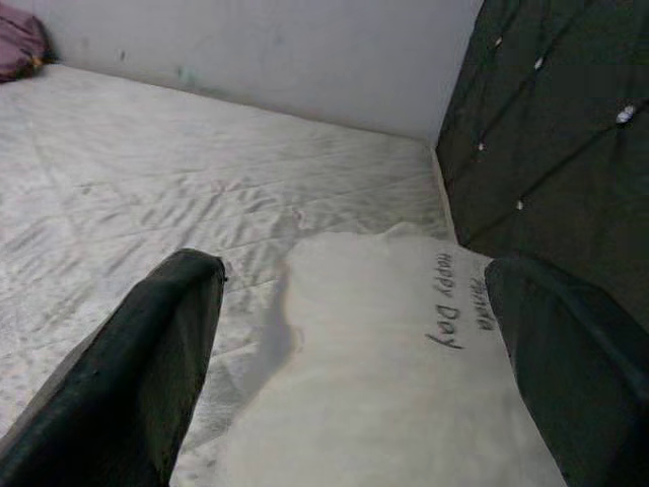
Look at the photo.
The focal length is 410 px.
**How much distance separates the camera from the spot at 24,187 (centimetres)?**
~74.9 centimetres

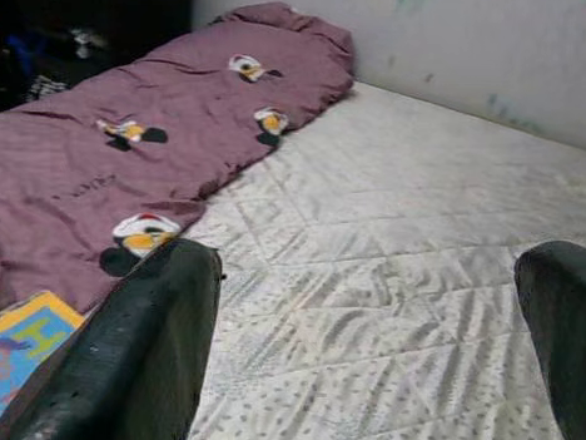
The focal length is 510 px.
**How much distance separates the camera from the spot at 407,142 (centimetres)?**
~116.3 centimetres

